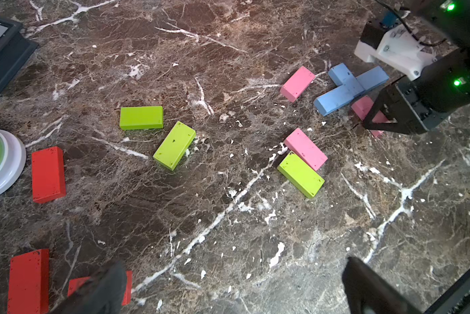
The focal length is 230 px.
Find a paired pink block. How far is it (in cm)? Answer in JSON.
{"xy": [302, 77], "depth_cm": 38.0}
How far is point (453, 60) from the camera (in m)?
0.234
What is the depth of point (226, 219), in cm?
29.5
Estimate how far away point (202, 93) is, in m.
0.365
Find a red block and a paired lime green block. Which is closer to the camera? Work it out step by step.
Red block: pixel (27, 305), depth: about 22.9 cm
Paired lime green block: pixel (293, 168), depth: about 31.6 cm
Compare the depths: 22.9 < 31.6
Answer: red block
